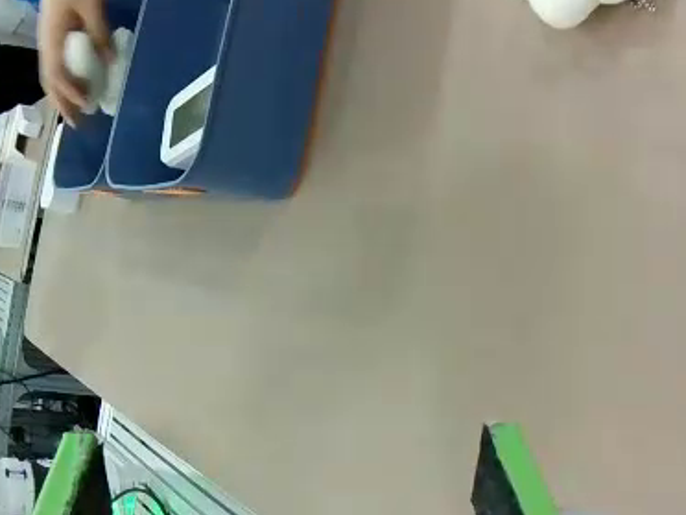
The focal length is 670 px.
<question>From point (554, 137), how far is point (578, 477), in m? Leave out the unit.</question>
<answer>0.177</answer>
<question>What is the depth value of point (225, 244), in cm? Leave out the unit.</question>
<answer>59.2</answer>
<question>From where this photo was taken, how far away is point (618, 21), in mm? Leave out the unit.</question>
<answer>325</answer>
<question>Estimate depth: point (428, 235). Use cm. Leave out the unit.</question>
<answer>41.0</answer>
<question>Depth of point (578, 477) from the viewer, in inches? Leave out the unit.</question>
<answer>12.0</answer>
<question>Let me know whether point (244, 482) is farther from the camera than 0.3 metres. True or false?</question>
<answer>True</answer>
